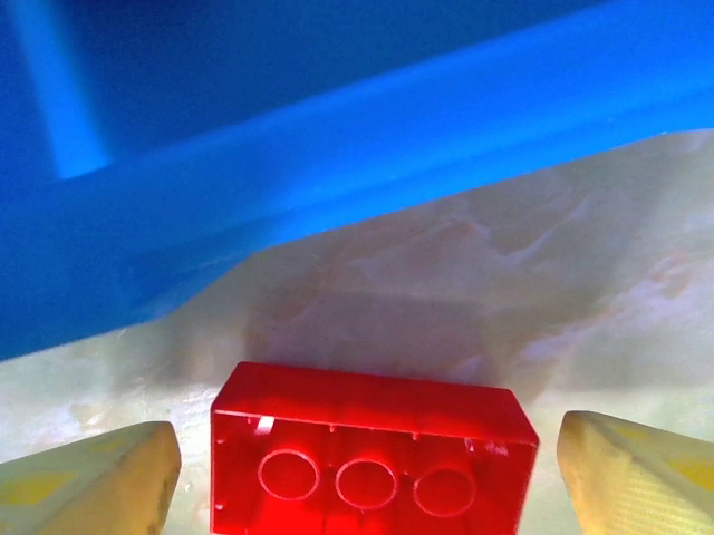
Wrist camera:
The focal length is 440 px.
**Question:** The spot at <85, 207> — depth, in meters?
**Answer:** around 0.040 m

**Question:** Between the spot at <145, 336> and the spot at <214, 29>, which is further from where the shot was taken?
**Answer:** the spot at <145, 336>

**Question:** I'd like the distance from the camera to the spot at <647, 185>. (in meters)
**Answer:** around 0.091 m

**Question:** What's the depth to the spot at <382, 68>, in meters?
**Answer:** around 0.084 m

